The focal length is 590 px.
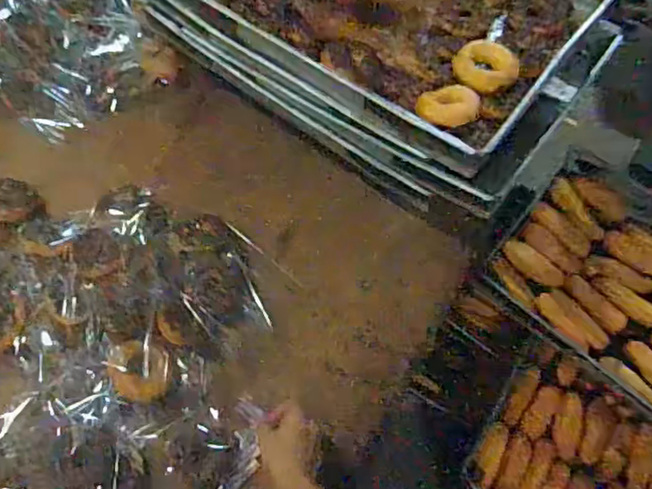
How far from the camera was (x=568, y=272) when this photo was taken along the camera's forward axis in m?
1.07

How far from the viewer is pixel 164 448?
0.80m

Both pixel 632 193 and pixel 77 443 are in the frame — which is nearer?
pixel 77 443

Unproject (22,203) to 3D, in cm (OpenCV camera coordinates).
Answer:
(-48.7, -6.5, 92.4)

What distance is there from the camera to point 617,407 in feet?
3.26

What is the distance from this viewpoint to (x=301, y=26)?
98.7 cm

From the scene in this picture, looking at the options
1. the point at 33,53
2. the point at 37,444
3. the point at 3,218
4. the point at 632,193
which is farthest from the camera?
the point at 632,193

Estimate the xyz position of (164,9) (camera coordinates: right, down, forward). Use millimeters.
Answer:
(-266, -381, 982)

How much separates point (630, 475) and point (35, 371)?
3.114 ft

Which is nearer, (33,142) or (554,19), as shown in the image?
(554,19)

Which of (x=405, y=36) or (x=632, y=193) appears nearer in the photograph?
(x=405, y=36)

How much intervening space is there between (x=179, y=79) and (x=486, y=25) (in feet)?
1.67

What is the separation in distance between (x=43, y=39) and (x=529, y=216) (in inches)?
35.91

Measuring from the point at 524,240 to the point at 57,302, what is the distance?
80.0 centimetres

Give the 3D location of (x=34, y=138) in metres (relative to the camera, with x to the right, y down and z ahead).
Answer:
(-0.515, -0.185, 1.027)

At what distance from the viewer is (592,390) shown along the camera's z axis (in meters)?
1.01

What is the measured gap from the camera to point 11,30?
3.295ft

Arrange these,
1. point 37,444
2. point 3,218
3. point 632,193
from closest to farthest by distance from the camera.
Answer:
point 37,444 < point 3,218 < point 632,193

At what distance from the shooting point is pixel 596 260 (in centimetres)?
112.3

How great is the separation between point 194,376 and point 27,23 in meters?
0.68

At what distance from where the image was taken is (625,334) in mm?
1060

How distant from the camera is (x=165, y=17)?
3.220 ft

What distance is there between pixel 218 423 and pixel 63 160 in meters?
0.55
